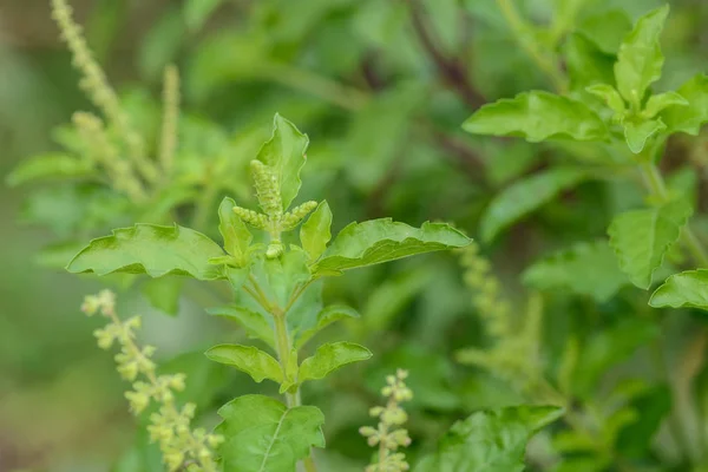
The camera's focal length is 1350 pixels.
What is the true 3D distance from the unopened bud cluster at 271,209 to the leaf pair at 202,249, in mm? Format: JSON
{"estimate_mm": 21}
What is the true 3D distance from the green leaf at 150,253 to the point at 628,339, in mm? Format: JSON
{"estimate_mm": 157}
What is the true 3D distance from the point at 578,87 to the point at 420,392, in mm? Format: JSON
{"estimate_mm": 96}
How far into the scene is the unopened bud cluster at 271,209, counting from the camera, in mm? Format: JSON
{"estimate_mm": 271}
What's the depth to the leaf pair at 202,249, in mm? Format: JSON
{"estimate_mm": 283}
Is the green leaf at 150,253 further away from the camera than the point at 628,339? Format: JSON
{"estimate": false}
